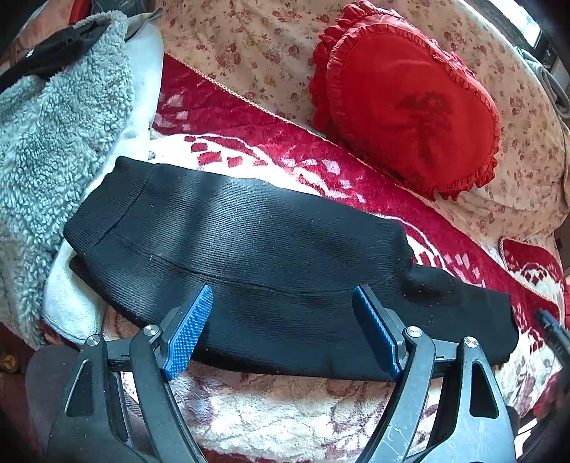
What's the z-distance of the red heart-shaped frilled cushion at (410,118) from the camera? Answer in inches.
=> 10.8 inches.
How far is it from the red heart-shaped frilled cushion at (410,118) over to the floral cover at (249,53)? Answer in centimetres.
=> 34.4 centimetres.
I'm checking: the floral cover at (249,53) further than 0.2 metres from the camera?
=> Yes.
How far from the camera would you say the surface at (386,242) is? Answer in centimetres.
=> 19.3 centimetres.
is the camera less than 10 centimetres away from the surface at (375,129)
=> No.
